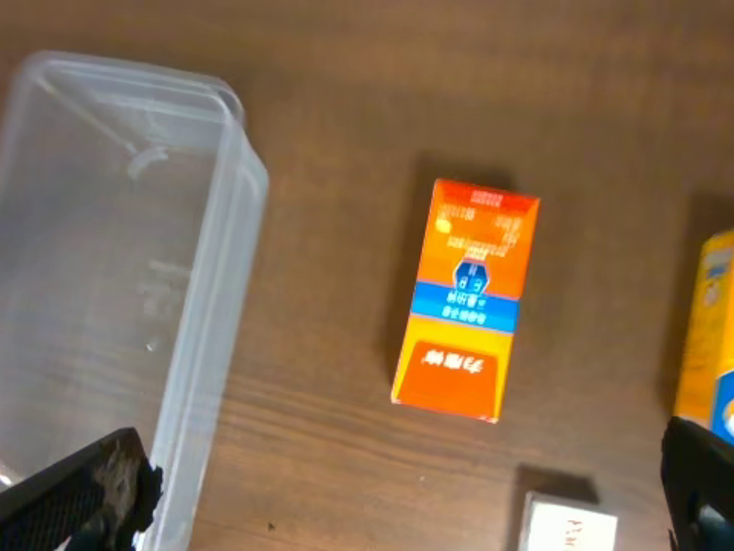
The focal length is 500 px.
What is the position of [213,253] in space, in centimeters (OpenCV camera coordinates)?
(-8.4, -1.2, 27.4)

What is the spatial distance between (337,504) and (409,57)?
333 millimetres

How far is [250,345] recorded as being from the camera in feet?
1.19

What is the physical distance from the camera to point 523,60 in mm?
371

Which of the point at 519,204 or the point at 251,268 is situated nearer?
the point at 519,204

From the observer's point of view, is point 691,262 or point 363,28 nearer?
point 691,262

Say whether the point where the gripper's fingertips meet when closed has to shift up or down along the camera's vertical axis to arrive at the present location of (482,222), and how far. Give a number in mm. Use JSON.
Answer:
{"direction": "up", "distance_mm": 69}

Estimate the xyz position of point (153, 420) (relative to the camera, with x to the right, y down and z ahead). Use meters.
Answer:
(-0.154, 0.104, 0.363)

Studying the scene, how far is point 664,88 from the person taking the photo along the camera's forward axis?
1.180ft

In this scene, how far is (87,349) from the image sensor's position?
37.3 cm

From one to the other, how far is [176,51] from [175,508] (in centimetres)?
33.8

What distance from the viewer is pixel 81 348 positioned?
1.226ft

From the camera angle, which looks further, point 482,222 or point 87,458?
point 482,222

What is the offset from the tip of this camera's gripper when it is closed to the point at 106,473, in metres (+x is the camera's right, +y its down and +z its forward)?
(-0.045, -0.003, -0.015)

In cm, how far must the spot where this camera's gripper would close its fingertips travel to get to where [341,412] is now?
26.6

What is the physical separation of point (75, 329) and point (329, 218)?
0.680 feet

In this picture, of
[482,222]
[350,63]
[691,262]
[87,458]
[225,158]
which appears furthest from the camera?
[350,63]

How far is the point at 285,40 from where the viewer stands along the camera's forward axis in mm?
389

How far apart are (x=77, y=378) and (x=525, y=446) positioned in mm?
328

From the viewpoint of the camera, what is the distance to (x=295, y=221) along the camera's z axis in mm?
371

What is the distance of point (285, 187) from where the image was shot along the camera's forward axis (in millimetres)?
375

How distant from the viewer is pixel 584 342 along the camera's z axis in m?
0.34

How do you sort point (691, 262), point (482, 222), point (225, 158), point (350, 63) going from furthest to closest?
point (350, 63), point (691, 262), point (482, 222), point (225, 158)

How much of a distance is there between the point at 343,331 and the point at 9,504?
293 mm

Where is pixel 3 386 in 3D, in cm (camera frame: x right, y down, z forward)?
(-27.0, 8.2, 37.5)

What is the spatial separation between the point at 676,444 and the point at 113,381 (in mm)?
376

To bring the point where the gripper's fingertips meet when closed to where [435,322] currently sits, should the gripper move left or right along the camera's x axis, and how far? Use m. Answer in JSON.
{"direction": "right", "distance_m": 0.040}
